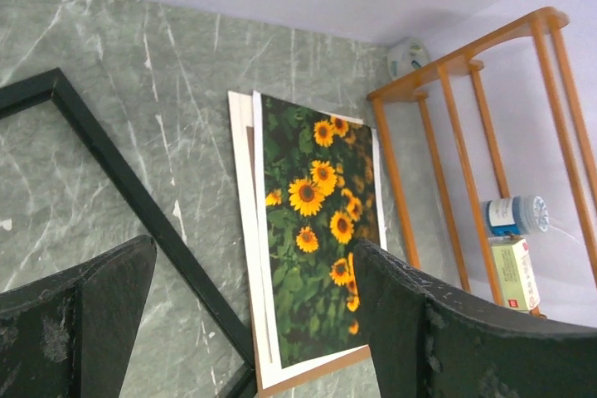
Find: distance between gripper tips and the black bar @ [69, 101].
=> roughly 33.7 centimetres
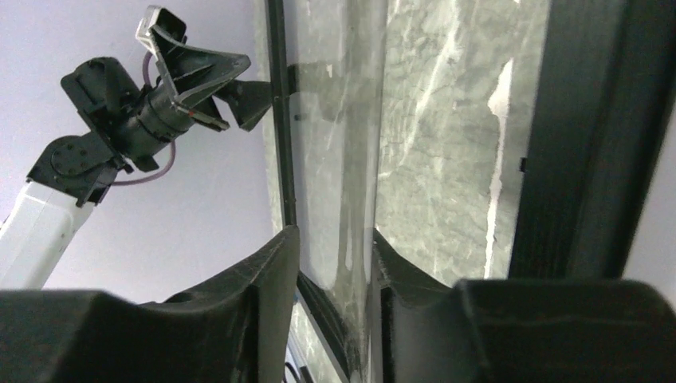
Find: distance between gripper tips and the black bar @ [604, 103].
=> roughly 10.4 centimetres
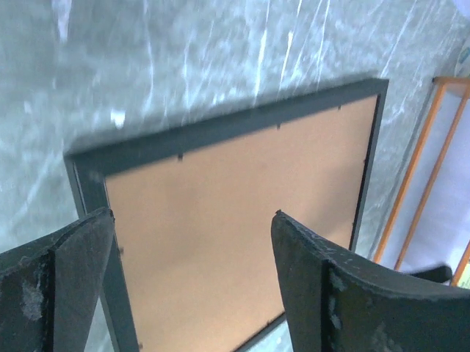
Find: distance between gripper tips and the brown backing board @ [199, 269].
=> roughly 20.1 centimetres
